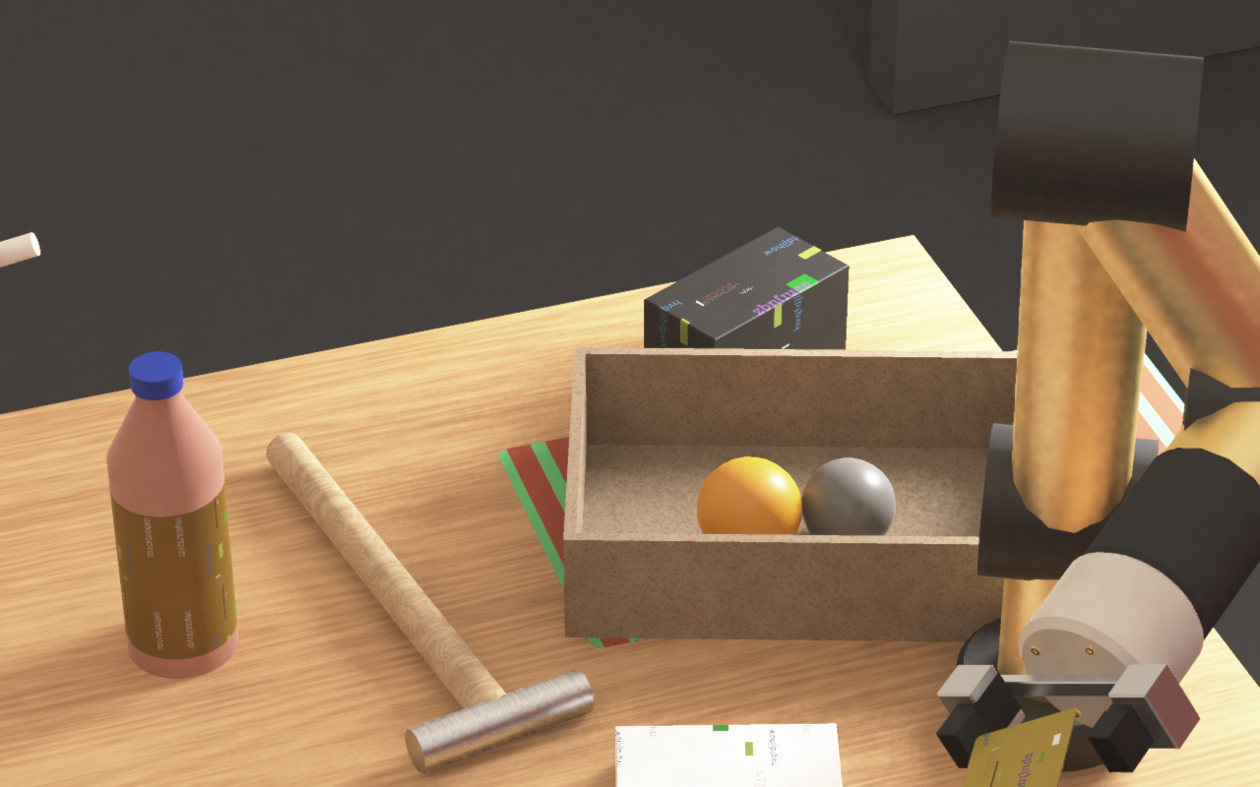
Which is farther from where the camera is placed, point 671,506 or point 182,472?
point 671,506

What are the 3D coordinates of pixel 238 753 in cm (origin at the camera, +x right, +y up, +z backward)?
(-22.7, -20.9, -200.2)

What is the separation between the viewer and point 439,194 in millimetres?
4063

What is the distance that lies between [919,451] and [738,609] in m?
0.225

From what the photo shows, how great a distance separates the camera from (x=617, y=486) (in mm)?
2204

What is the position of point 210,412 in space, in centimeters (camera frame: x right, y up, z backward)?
(-27.8, -1.3, -227.6)

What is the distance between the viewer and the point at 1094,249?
167.3 cm

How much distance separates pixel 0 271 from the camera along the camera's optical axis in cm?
393.2

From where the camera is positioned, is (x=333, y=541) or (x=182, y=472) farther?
(x=333, y=541)

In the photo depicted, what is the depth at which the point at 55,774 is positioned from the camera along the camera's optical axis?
1987 mm

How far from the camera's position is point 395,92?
4.254 m

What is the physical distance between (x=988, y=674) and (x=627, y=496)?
23.34 inches

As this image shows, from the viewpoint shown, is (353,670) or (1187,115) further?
(353,670)

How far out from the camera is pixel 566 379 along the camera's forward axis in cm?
230.6

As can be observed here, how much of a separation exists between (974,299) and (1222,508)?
225.2 centimetres

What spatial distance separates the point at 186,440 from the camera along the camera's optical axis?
1.975 m

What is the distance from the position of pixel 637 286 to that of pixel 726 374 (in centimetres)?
170.1

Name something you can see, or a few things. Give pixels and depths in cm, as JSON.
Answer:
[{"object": "bottle", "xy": [171, 528], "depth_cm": 199.1}, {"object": "ball", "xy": [849, 500], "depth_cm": 211.0}]
